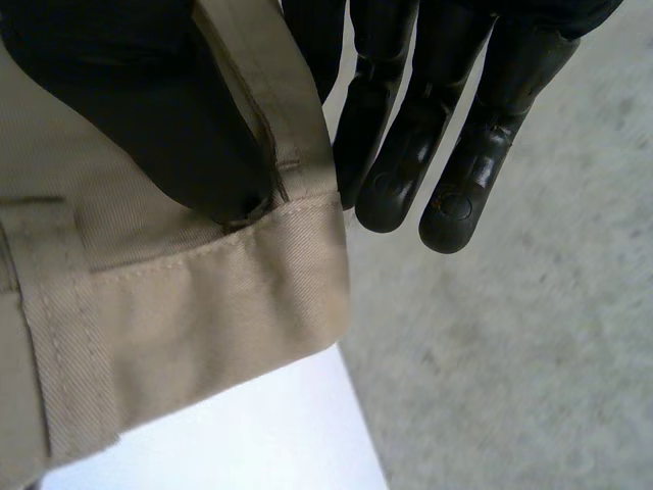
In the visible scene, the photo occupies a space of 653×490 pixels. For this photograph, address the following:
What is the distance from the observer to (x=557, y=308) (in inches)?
18.26

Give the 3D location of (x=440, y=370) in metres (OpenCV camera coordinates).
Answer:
(0.146, 0.160, 0.501)

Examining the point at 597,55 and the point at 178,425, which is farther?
the point at 597,55

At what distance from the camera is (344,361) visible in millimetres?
529

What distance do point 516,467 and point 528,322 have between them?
180 mm

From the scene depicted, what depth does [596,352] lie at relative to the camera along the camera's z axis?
0.456 meters

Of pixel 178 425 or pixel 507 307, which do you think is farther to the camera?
pixel 507 307

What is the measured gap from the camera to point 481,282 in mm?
483

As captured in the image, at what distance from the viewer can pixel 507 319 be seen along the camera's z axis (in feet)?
1.568

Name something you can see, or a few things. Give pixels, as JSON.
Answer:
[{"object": "tan garment", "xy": [205, 307]}]

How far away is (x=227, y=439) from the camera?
23.6 cm

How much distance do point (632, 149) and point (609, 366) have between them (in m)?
0.245

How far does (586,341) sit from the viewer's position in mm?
458

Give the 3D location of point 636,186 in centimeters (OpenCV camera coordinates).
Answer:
(34.5, -6.1, 43.8)

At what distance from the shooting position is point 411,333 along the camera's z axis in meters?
0.507

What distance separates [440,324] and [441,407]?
0.107 meters

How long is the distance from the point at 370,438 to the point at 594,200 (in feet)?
1.304
